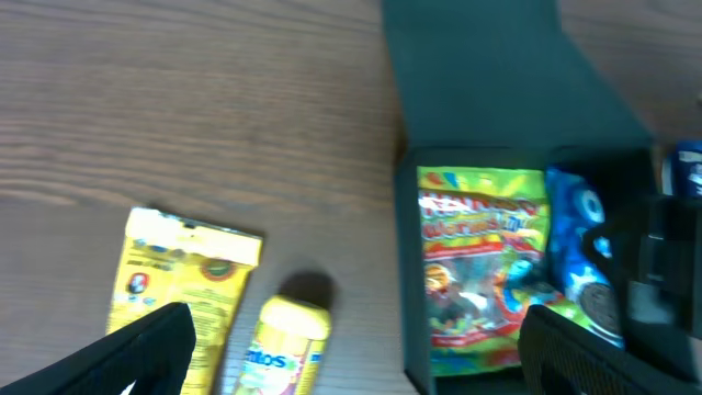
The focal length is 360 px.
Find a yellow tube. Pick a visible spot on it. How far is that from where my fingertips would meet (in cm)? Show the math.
Where the fingertips would meet: pixel (350, 324), depth: about 9.5 cm
Yellow tube: pixel (287, 346), depth: about 25.7 cm
Forward = object depth - fingertip depth = 25.7 - 9.5 = 16.2 cm
Right of the fingertips: about -4.7 cm
Down from the fingertips: about 7.4 cm
Distance = sqrt(forward^2 + right^2 + down^2) = sqrt(16.2^2 + (-4.7)^2 + 7.4^2) = 18.4 cm
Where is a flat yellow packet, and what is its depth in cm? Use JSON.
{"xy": [180, 286], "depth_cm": 28.5}
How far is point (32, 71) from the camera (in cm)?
34.8
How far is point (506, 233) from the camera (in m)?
0.319
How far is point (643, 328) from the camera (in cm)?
26.5
